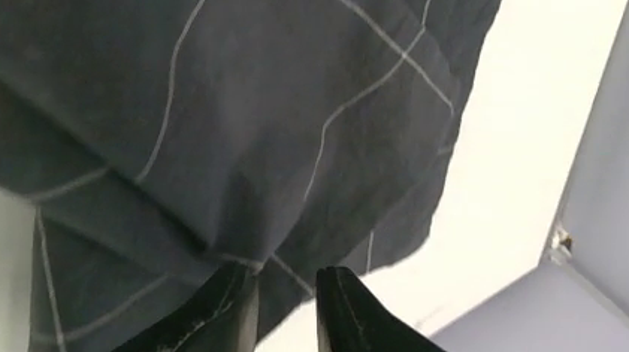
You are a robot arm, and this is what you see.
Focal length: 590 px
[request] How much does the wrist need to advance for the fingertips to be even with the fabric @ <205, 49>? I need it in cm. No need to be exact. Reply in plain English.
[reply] The fingertips would come level with the fabric @ <205, 49> after a forward move of 4 cm.
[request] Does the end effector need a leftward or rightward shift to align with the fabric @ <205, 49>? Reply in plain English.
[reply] From the hand's current position, the fabric @ <205, 49> is to the left.
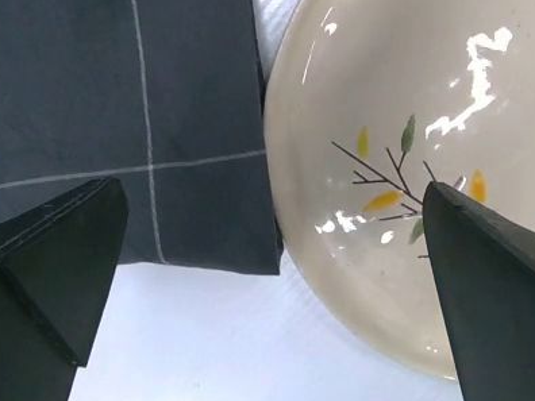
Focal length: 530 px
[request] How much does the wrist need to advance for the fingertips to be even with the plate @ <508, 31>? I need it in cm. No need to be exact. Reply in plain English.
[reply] The fingertips would come level with the plate after a forward move of 7 cm.
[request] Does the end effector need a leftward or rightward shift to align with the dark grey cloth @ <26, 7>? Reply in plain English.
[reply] From the hand's current position, the dark grey cloth @ <26, 7> is to the left.
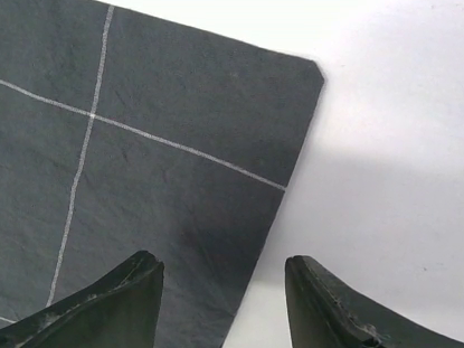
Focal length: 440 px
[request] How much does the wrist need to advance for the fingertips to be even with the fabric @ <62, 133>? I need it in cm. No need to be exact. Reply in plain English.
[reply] The fingertips would come level with the fabric @ <62, 133> after a forward move of 4 cm.
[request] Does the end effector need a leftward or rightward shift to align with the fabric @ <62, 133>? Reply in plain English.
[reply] From the hand's current position, the fabric @ <62, 133> is to the left.
